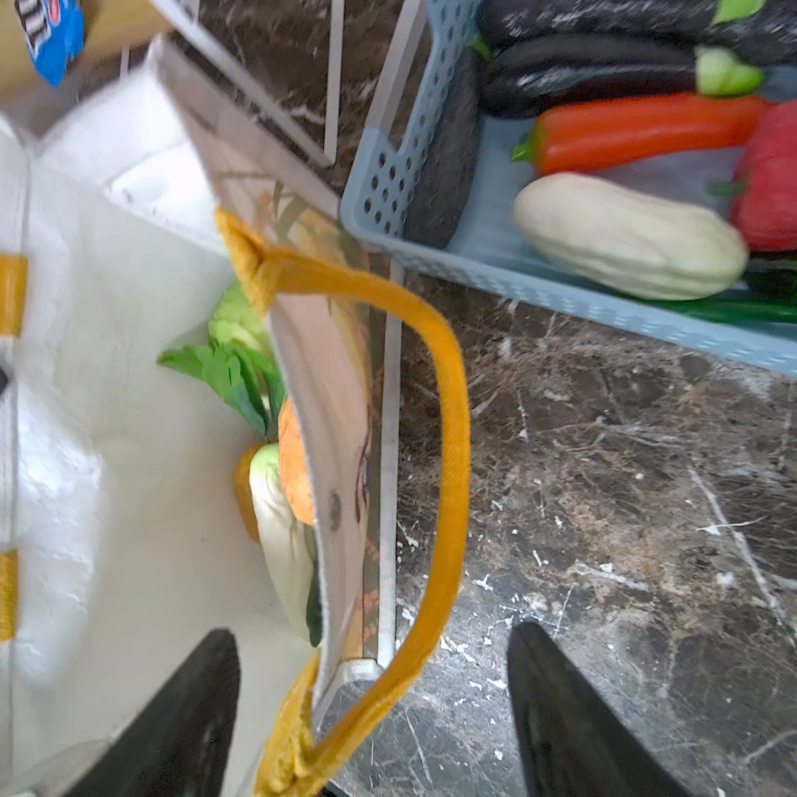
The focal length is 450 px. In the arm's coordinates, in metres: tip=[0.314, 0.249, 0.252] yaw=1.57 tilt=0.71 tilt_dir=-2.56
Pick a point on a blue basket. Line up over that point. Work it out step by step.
Blue basket: pixel (772, 347)
Where the gripper would land: (518, 508)
Gap right in the image ≈ 0.120 m
Gap up in the image ≈ 0.080 m
Image right, in the arm's axes = (cos(yaw), sin(yaw)) = (cos(1.57), sin(1.57)) = (0.001, 1.000)
Image up, in the arm's axes = (-sin(yaw), cos(yaw)) = (-1.000, 0.001)
Move = gap right · image right + gap up · image up = 0.120 · (0.001, 1.000) + 0.080 · (-1.000, 0.001) = (-0.080, 0.120) m
Target = tip + move = (0.314, 0.249) + (-0.080, 0.120) = (0.234, 0.369) m
Distance to move = √((-0.080)² + 0.120²) = 0.144 m
Already lined up (within 0.02 m)? 0.144 ≥ 0.02, so no
